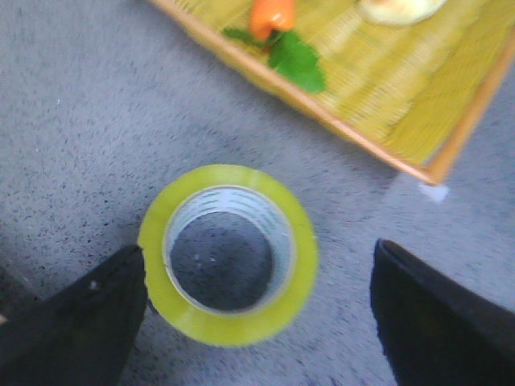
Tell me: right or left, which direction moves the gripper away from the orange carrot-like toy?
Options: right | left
left
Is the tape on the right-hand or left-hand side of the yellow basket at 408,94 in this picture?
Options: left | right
left
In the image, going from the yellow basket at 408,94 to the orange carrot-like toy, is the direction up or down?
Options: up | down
up
